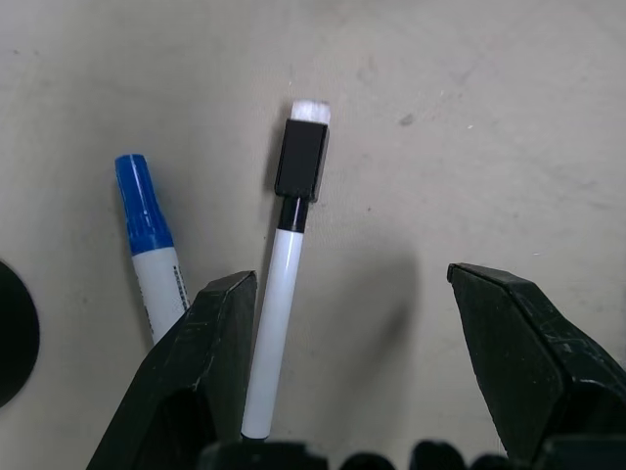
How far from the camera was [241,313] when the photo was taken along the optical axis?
3.52 inches

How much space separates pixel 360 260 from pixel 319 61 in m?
0.065

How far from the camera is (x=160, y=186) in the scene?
0.128 m

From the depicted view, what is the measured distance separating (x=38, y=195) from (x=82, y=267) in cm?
2.9

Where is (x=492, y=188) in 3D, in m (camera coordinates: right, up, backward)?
(0.057, 0.015, -0.121)

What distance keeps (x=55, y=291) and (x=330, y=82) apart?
11.6 centimetres

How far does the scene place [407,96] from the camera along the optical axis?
0.122m

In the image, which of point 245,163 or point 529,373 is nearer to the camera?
point 529,373

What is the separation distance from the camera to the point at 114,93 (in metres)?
0.127

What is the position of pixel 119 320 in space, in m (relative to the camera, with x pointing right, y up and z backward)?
(-0.065, -0.028, -0.129)

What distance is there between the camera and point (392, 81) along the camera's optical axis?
12.2 cm

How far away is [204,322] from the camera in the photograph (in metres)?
0.072

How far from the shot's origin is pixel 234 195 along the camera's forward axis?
0.126 meters

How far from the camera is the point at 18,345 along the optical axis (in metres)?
0.126

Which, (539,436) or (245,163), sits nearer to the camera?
(539,436)

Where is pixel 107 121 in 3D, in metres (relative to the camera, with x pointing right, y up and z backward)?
(-0.069, 0.039, -0.127)

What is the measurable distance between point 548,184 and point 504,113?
1.04 inches

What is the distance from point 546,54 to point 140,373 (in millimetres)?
140

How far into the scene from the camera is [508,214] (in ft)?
0.397

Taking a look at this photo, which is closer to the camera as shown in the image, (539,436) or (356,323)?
(539,436)

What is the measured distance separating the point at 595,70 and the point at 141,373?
0.148m
